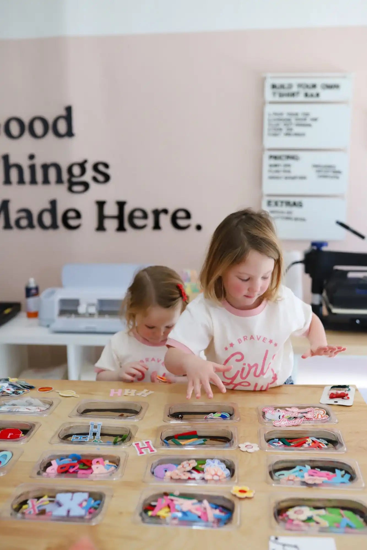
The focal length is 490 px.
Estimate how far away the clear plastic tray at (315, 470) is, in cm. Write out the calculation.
Edge pixels: (267, 472), (362, 477)
True size ~ 15.1 cm
Apparent size = sqrt((362 - 267)**2 + (477 - 472)**2) = 95 px
Depth = focal length * true size / apparent size = 490 * 15.1 / 95 = 77.9 cm
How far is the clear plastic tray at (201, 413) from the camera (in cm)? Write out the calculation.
Edge pixels: (164, 413), (238, 413)
True size ~ 15.6 cm
Apparent size = 238 - 164 = 74 px
Depth = focal length * true size / apparent size = 490 * 15.6 / 74 = 103.3 cm
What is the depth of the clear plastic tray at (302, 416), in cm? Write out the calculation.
Edge pixels: (259, 417), (335, 416)
True size ~ 15.0 cm
Apparent size = sqrt((335 - 259)**2 + (417 - 416)**2) = 76 px
Depth = focal length * true size / apparent size = 490 * 15.0 / 76 = 96.7 cm
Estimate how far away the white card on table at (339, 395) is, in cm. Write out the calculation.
Edge pixels: (322, 394), (354, 396)
True size ~ 7.0 cm
Apparent size = sqrt((354 - 322)**2 + (396 - 394)**2) = 32 px
Depth = focal length * true size / apparent size = 490 * 7.0 / 32 = 107.2 cm
